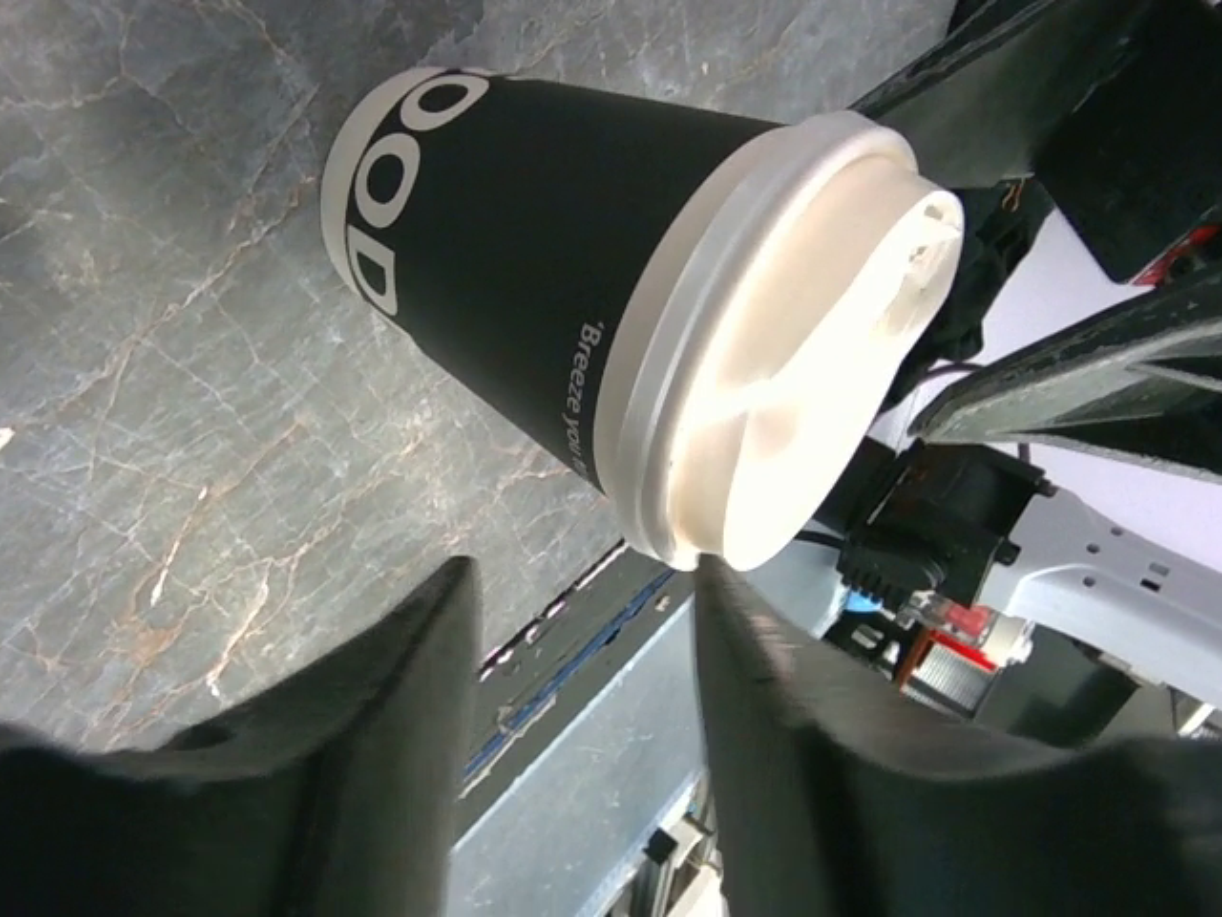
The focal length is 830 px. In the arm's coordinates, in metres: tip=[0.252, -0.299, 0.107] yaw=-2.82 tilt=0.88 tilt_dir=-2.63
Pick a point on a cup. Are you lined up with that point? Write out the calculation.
Cup: at (665, 268)
Going straight down, the gripper lands at: (265, 361)
Offset right in the image ~ 0.022 m
Offset up in the image ~ 0.050 m
Image right, in the arm's axes = (cos(yaw), sin(yaw)) = (cos(-2.82), sin(-2.82)) = (-0.949, -0.316)
Image up, in the arm's axes = (-sin(yaw), cos(yaw)) = (0.316, -0.949)
Move = offset right * image right + offset up * image up = 0.022 * (-0.949, -0.316) + 0.050 * (0.316, -0.949) = (-0.005, -0.054) m
Goal = tip + move = (0.252, -0.299) + (-0.005, -0.054) = (0.247, -0.353) m
Length of the move = sqrt((-0.005)**2 + (-0.054)**2) = 0.054 m
Lined up (within 0.02 m)? 0.054 >= 0.02, so no
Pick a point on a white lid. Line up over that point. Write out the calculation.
White lid: at (800, 268)
Going straight down, the gripper lands at: (265, 361)
Offset right in the image ~ 0.032 m
Offset up in the image ~ 0.052 m
Image right, in the arm's axes = (cos(yaw), sin(yaw)) = (cos(-2.82), sin(-2.82)) = (-0.949, -0.316)
Image up, in the arm's axes = (-sin(yaw), cos(yaw)) = (0.316, -0.949)
Move = offset right * image right + offset up * image up = 0.032 * (-0.949, -0.316) + 0.052 * (0.316, -0.949) = (-0.014, -0.059) m
Goal = tip + move = (0.252, -0.299) + (-0.014, -0.059) = (0.238, -0.358) m
Length of the move = sqrt((-0.014)**2 + (-0.059)**2) = 0.061 m
Lined up already (within 0.02 m)? 0.061 >= 0.02, so no
